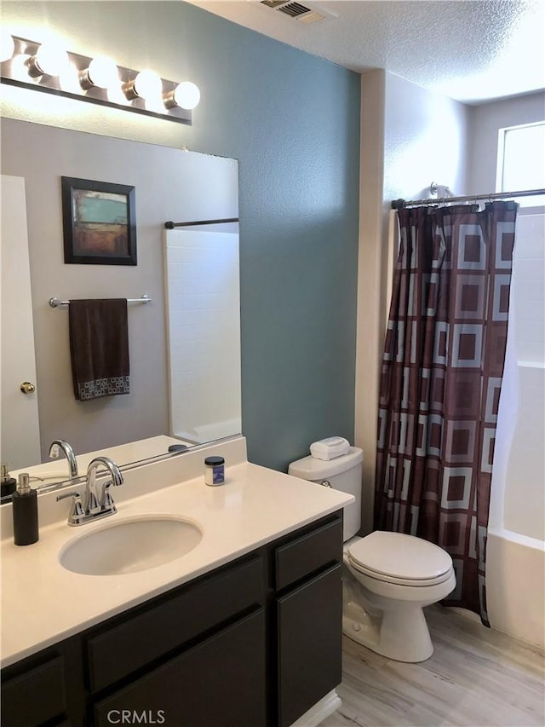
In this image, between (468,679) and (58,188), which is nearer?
(58,188)

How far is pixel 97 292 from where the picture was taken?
1.82m

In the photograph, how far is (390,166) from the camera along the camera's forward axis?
110 inches

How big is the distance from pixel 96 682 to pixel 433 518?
6.21 ft

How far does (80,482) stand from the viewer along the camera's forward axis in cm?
178

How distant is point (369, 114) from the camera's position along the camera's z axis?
274 cm

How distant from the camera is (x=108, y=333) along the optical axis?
6.13 feet

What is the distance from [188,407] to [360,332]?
1.14 meters

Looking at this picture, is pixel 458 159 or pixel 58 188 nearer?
pixel 58 188

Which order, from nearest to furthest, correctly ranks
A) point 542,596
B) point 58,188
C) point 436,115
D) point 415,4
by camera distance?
point 58,188
point 415,4
point 542,596
point 436,115

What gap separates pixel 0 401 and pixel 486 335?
6.52 feet

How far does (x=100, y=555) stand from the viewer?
1707mm

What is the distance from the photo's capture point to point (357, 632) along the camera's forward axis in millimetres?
2549

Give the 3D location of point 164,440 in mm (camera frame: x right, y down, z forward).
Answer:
(-386, 275, 2053)

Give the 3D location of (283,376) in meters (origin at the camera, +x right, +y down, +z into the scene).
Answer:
(0.05, 0.06, 2.53)

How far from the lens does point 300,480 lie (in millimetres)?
2123

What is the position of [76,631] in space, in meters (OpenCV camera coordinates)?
(-0.42, 0.58, 1.23)

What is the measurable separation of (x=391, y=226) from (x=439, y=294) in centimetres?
43

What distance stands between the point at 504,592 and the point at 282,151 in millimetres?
2154

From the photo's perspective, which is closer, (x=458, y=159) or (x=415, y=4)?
(x=415, y=4)

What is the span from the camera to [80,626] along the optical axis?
4.06 feet

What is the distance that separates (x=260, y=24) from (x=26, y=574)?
2004 mm

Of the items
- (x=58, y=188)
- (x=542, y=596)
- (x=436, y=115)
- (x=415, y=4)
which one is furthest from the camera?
(x=436, y=115)
